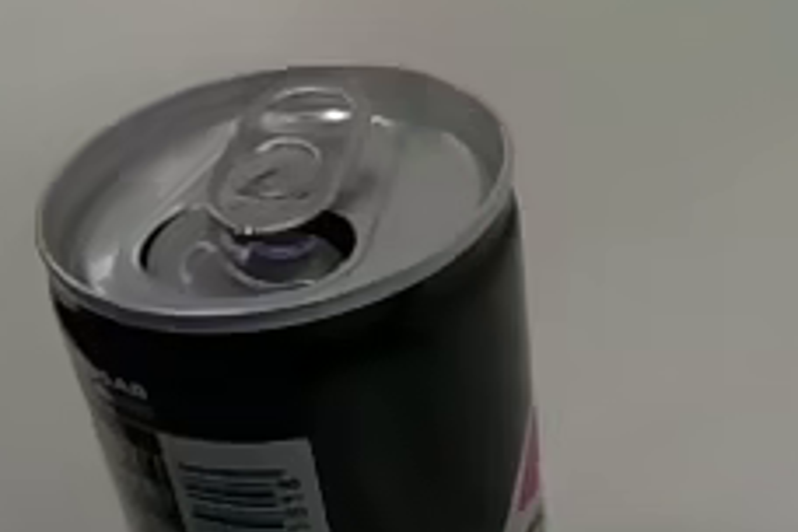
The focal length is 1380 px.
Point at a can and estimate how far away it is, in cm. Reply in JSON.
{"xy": [302, 365], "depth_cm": 13.0}
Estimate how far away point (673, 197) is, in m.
0.321
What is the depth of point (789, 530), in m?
0.231
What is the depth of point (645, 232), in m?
0.310
